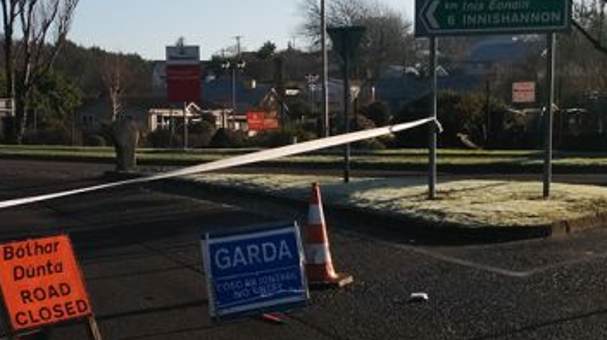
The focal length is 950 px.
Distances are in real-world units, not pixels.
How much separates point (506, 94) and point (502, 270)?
164ft

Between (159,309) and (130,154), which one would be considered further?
(130,154)

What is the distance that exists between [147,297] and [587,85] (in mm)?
47421

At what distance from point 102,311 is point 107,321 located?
393 mm

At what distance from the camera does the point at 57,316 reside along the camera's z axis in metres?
6.37

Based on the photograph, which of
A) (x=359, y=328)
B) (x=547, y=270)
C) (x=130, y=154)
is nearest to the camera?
(x=359, y=328)

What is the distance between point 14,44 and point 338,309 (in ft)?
160

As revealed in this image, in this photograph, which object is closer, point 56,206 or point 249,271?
point 249,271

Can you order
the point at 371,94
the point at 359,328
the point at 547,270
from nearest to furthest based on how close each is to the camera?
the point at 359,328 → the point at 547,270 → the point at 371,94

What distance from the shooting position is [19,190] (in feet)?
65.1

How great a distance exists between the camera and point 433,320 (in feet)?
23.9

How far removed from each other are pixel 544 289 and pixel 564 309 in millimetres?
801

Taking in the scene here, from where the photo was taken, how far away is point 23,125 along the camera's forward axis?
4851 cm

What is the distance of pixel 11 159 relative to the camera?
110 ft

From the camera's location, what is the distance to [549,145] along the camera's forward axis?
13581 mm

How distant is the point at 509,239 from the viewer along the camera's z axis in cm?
1108

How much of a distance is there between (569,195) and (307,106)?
165 feet

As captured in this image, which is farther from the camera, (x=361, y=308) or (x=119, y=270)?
(x=119, y=270)

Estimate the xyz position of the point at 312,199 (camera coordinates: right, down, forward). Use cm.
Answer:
(9, 27, 867)

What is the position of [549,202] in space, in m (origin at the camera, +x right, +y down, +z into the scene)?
(3.30, 0.44, 12.81)

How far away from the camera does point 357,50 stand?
16364 mm

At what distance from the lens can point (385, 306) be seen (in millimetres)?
7836

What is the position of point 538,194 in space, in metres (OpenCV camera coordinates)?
(3.40, 0.35, 13.77)
